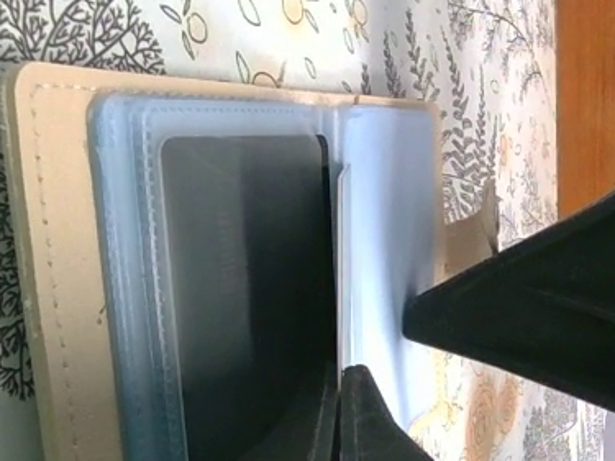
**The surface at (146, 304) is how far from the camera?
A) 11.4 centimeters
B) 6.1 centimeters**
A) 11.4 centimeters

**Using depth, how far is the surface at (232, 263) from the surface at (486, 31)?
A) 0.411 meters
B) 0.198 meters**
B) 0.198 meters

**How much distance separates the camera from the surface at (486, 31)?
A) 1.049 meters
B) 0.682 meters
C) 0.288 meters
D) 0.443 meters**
C) 0.288 meters

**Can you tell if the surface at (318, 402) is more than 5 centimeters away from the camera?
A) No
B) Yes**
B) Yes

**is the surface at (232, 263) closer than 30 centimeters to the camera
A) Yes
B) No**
A) Yes

